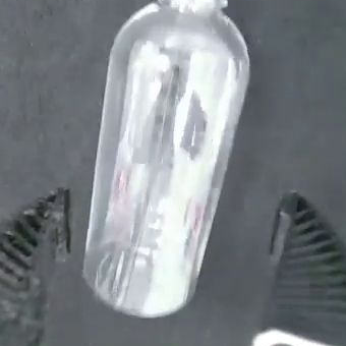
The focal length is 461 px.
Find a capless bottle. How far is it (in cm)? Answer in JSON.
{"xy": [170, 128], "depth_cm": 13.8}
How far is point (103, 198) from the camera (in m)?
0.157
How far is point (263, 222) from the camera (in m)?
0.187
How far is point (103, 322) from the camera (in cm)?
21.2
